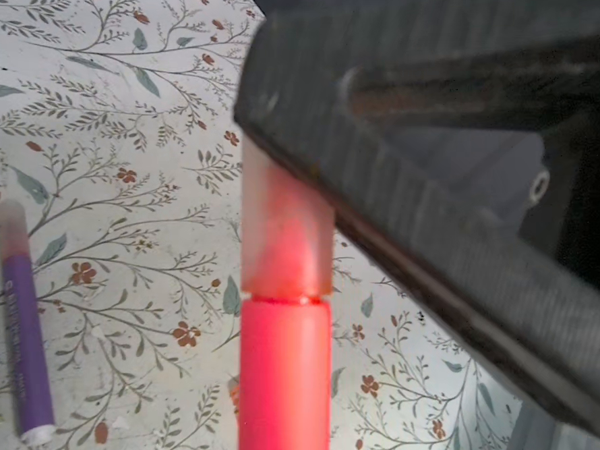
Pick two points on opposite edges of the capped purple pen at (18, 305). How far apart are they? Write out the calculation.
Actual size ≈ 13.7 cm
Edges: (3, 199), (39, 443)
Size in the image = √((39 − 3)² + (443 − 199)²) = 247 px
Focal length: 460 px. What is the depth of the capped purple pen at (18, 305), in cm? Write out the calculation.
Distance = focal length × actual size ÷ size in the image = 460 × 13.7 ÷ 247 = 25.5 cm
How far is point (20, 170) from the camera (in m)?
0.300
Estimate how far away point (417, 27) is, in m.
0.060
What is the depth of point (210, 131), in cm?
42.9
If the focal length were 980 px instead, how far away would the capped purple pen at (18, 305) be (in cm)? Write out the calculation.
Distance = focal length × actual size ÷ size in the image = 980 × 13.7 ÷ 247 = 54.4 cm
